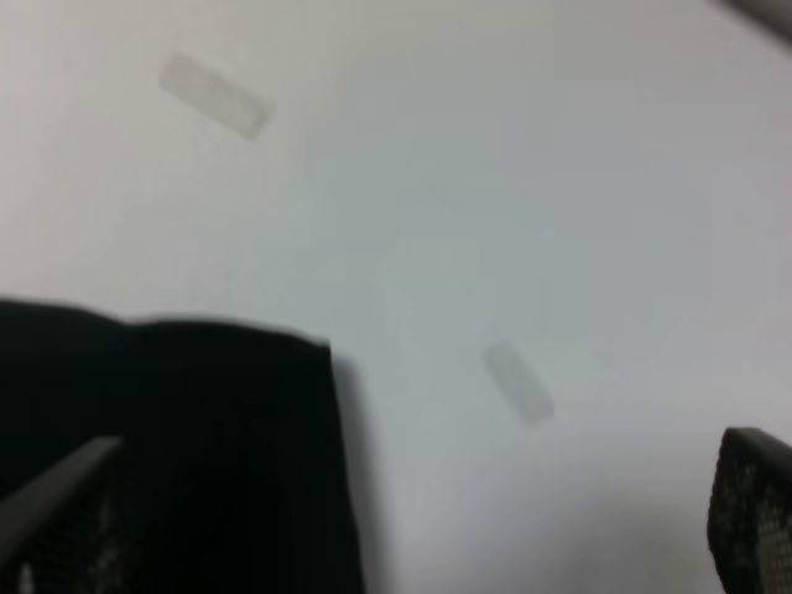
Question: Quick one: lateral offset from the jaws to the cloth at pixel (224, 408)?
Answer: 43 millimetres left

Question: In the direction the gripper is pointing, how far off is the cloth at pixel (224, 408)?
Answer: 51 millimetres

